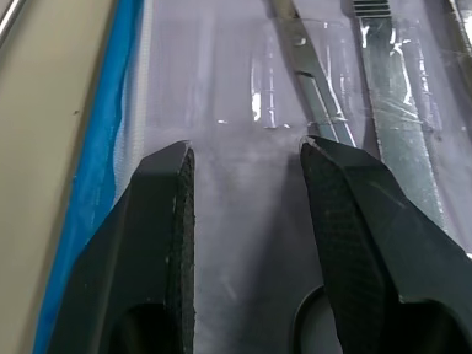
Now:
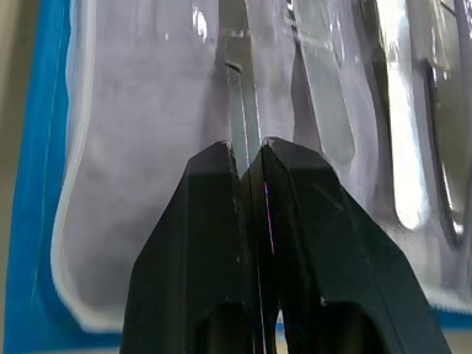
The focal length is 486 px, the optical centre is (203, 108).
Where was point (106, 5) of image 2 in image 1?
[161, 87]
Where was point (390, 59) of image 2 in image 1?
out of view
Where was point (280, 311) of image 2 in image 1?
on the gripper
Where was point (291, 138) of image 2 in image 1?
hidden
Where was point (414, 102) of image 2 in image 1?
out of view
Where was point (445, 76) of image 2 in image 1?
out of view
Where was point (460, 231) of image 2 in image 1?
out of view
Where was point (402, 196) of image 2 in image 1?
out of view
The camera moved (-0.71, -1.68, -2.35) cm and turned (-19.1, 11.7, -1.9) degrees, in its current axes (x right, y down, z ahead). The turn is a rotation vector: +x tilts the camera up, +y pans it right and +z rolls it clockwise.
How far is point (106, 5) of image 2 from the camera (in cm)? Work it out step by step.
Same point in image 1: (161, 87)
Lens distortion: small
Corrected for the turn = (161, 87) rotated by (19.1, -11.7, 1.9) degrees = (53, -93)
Shift in y = -93 - 5 = -98 px
Pixels from centre = -93 - 108 = -201 px
Depth = (focal length × move down - pixels from centre × move ahead) / shift = (486 × (-1.68) - (-201) × (-2.35)) / (-98) = (-816.48 - 472.35) / (-98) = -1288.83 / (-98) = 13.2 cm
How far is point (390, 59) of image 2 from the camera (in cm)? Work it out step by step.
Same point in image 1: out of view, so can't triangulate
Estimated depth ≈ 13.6 cm
